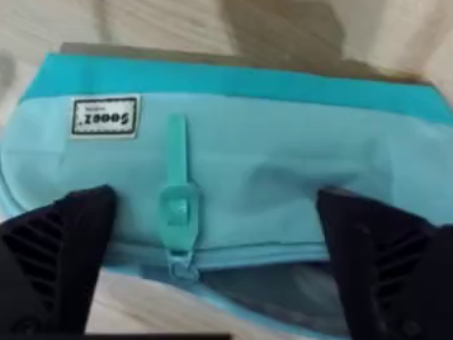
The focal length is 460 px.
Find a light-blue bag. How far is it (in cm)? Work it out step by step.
Location: (215, 142)
Edge pixels: (241, 314), (266, 70)
Size in the image = sqrt((266 - 241)^2 + (314 - 70)^2) = 245 px
Actual size ≈ 11.3 cm
Distance = focal length * actual size / size in the image = 460 * 11.3 / 245 = 21.2 cm
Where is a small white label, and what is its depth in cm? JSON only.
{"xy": [104, 114], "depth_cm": 21.7}
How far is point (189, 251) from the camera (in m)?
0.179
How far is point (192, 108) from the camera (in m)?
0.212
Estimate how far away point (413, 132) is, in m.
0.201
